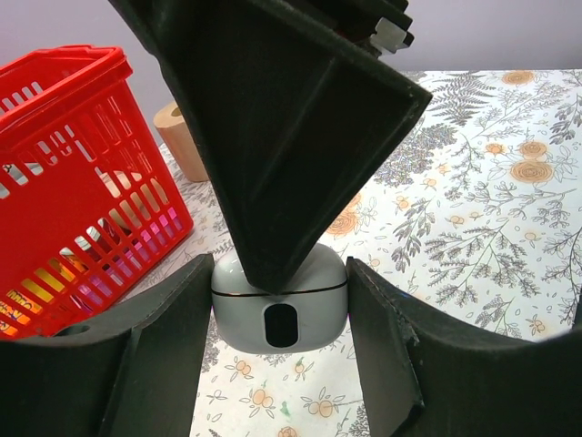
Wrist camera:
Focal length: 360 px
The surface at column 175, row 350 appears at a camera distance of 9 centimeters.
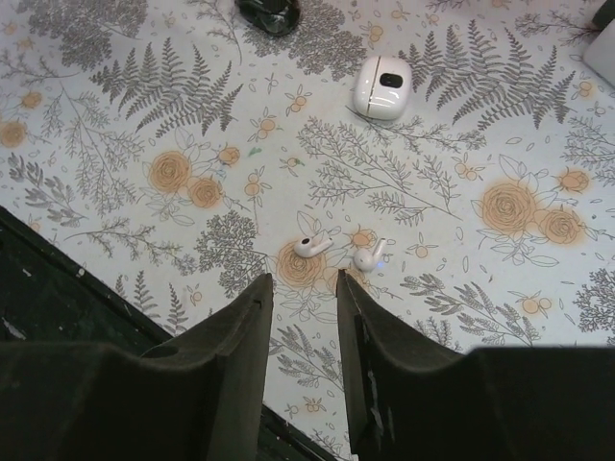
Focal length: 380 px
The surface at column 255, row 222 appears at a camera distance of 32 centimeters.
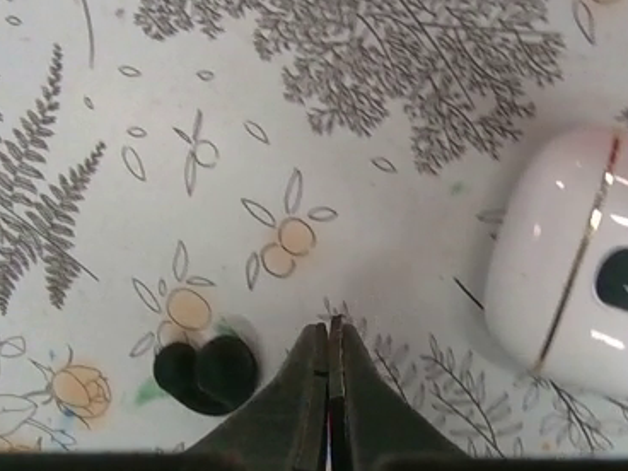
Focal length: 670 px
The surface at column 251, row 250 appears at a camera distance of 17 centimeters.
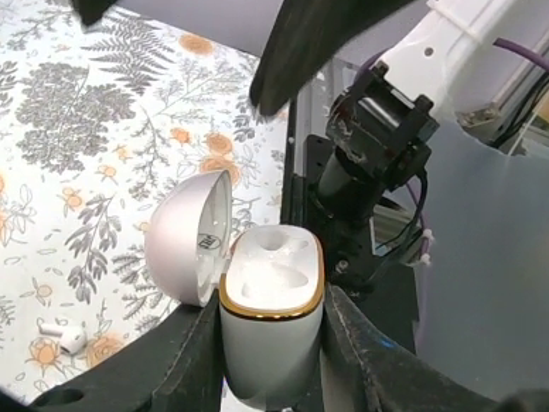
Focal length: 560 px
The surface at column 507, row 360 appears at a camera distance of 50 centimeters.
